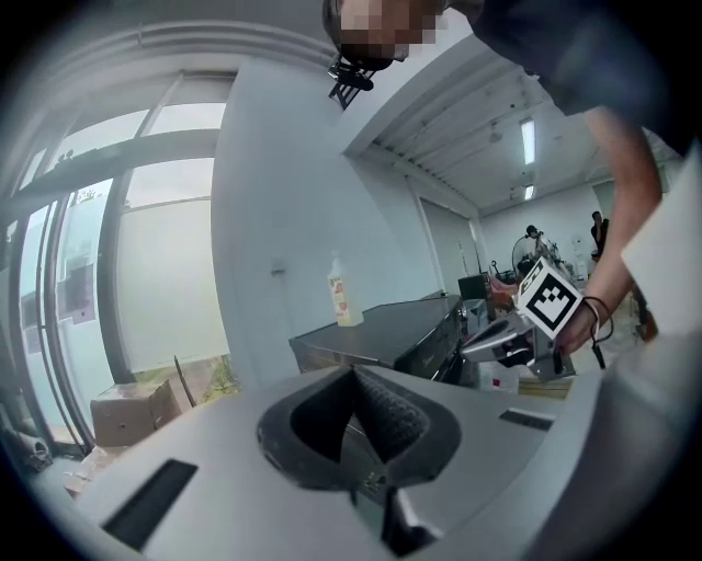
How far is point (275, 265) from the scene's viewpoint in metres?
1.03

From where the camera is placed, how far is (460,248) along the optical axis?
2918mm

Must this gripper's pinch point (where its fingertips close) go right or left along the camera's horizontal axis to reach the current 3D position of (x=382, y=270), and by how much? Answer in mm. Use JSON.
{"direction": "right", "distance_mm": 289}

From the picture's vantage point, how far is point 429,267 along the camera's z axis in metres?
2.09

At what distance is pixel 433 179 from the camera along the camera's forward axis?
2.55 meters

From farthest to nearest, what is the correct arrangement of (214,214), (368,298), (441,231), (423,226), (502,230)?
(502,230) → (441,231) → (423,226) → (368,298) → (214,214)

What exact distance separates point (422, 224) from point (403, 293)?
1.19 m

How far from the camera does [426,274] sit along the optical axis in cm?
201.0

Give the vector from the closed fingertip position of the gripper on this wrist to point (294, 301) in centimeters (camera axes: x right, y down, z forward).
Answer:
(-38.5, 7.8, 95.0)

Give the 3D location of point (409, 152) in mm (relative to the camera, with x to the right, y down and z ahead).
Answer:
(849, -1890, 1977)

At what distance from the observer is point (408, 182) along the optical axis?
7.308ft

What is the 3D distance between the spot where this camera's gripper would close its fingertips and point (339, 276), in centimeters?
55.5

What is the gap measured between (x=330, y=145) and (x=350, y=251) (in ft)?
4.12

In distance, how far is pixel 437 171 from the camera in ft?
7.88

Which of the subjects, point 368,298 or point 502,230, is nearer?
point 368,298

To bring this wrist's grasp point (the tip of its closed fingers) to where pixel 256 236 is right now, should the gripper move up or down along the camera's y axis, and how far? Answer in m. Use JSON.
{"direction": "up", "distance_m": 0.357}

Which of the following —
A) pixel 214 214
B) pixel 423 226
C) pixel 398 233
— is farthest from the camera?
pixel 423 226

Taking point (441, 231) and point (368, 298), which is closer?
point (368, 298)

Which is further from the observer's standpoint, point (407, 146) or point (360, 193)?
point (407, 146)

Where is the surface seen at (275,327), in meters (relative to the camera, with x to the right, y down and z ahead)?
(-0.471, 0.281, 0.962)

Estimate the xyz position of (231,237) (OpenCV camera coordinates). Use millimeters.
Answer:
(-749, -283, 890)

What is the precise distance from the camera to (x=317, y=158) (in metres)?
1.36

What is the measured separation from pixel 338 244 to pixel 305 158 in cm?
89.5

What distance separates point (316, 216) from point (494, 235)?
15.754 ft

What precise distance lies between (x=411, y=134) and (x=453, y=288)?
7.648ft

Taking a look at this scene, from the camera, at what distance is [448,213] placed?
2912 mm

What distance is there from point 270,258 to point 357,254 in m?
0.72
